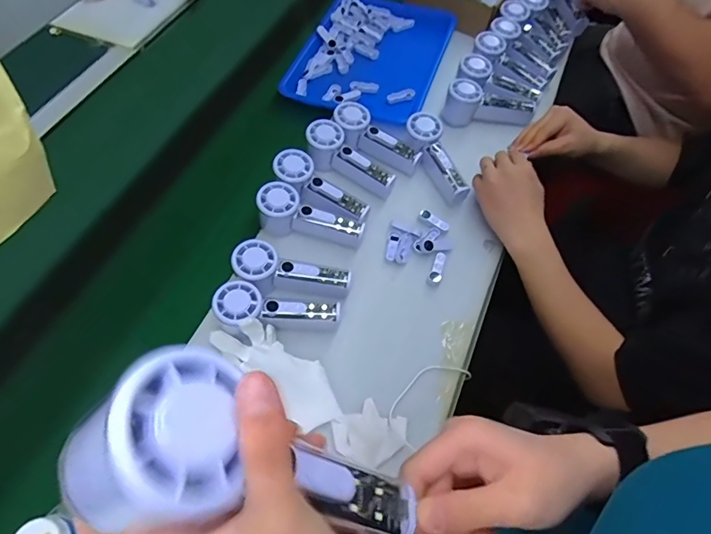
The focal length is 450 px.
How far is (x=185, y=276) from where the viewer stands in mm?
904

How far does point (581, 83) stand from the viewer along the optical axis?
3.085 feet

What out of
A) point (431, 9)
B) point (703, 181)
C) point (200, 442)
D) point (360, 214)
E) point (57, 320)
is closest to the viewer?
point (200, 442)

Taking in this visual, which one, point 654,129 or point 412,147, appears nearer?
point 412,147

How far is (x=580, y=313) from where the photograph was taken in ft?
1.955

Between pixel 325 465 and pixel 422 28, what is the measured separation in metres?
0.937

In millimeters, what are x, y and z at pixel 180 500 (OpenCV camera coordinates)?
(-56, 75, 147)

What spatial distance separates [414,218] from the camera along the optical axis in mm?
685

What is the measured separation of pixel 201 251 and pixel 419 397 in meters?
0.553

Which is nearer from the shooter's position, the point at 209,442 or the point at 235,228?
the point at 209,442

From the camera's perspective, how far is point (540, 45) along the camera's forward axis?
2.898ft

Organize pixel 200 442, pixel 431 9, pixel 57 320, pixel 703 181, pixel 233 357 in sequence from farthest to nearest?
pixel 431 9 → pixel 57 320 → pixel 703 181 → pixel 233 357 → pixel 200 442

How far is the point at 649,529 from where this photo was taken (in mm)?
187

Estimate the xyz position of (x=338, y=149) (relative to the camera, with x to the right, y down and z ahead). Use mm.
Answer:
(-26, -180, 694)

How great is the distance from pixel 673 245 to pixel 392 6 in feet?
2.268

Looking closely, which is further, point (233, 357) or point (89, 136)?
point (89, 136)

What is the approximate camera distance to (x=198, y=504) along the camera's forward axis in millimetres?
151

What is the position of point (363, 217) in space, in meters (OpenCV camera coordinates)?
(0.012, -0.071, 0.654)

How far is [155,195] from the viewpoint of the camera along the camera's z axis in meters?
0.866

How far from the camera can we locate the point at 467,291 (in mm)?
636

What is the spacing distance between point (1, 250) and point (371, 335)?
2.098 feet

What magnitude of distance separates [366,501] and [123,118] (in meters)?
0.840

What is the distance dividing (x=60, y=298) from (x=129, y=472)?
819mm
